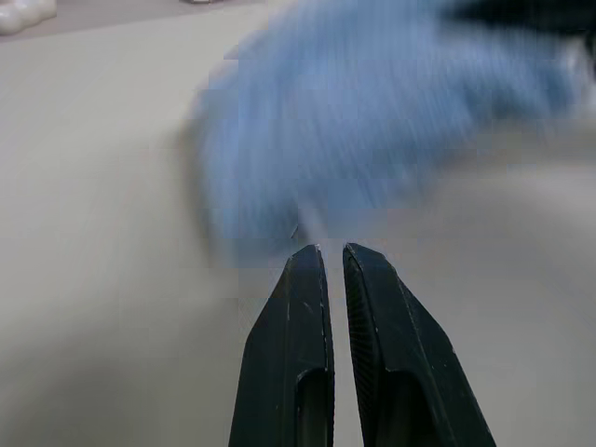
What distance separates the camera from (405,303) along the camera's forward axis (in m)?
0.070

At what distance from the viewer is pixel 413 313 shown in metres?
0.069

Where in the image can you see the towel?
(373, 120)

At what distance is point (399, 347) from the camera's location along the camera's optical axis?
6.2 cm

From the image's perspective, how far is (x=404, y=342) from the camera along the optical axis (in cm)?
6.3

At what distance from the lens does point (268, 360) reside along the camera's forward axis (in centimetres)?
6.0

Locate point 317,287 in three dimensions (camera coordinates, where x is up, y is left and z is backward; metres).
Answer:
(-0.013, -0.004, -0.074)

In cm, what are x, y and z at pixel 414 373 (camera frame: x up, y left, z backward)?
(-2.4, -1.9, -5.9)

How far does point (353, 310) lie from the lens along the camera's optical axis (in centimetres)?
8.0

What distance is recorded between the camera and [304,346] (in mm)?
62

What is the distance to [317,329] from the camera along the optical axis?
0.212ft
